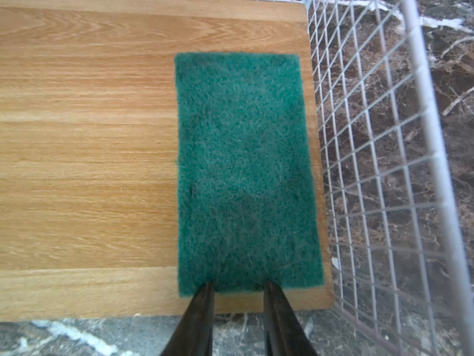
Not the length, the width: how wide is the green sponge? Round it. 7 cm
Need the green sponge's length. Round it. 12 cm
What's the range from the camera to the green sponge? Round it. 10 cm
